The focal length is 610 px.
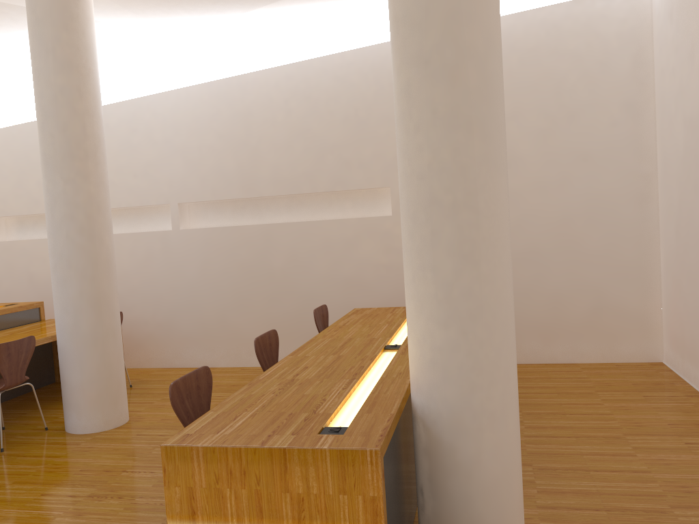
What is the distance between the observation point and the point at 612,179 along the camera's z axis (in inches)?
200

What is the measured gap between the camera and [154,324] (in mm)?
6106

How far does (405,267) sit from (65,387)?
2.95 m

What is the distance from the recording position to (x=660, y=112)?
4.85 meters

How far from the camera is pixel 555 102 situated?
514 cm

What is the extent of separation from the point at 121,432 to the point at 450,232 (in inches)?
119

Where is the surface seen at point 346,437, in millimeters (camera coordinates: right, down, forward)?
(-10, 585, 2021)

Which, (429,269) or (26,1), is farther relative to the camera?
(26,1)

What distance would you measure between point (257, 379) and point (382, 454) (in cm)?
111

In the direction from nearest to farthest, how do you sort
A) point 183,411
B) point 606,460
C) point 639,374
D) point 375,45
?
point 183,411
point 606,460
point 639,374
point 375,45

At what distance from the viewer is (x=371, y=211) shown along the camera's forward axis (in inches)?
227

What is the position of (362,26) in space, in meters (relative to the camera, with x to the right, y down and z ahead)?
(0.12, -2.17, 5.56)

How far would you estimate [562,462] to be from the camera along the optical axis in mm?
3178

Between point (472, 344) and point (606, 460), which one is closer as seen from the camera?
point (472, 344)

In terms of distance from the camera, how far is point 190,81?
596 cm

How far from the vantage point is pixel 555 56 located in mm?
5110

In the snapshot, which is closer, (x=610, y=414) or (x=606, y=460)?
(x=606, y=460)

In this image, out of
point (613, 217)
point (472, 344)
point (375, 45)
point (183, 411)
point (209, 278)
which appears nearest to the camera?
point (472, 344)

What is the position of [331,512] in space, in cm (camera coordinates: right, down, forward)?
(-6, 80, 194)

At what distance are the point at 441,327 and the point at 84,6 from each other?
3.47 m

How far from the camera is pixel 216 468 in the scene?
2.02 metres

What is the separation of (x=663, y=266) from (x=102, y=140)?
446 cm

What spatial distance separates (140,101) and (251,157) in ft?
4.24
